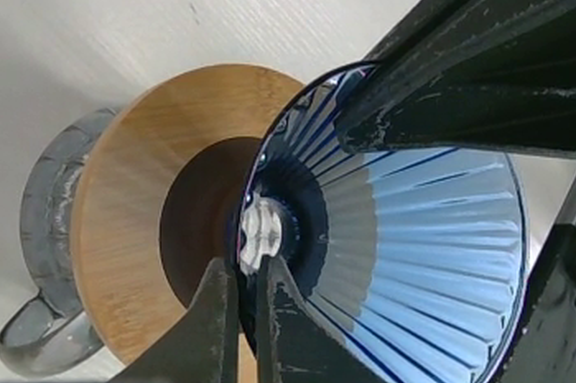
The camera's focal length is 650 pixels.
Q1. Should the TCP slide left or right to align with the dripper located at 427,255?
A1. right

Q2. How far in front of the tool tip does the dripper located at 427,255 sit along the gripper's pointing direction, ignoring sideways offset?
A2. 1.1in

